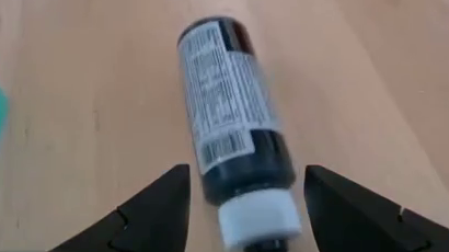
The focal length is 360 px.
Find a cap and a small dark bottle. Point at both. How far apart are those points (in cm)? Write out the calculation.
Cap: pixel (258, 220), depth ~ 11.1 cm
Small dark bottle: pixel (231, 105), depth ~ 12.8 cm
Difference across the image ~ 3.7 cm
Depth difference = 12.8 - 11.1 = 1.7 cm
Total distance = sqrt(difference across the image**2 + depth difference**2) = sqrt(3.7**2 + 1.7**2) = 4.1 cm
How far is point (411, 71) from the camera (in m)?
0.16
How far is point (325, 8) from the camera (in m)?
0.19
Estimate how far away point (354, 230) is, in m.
0.08
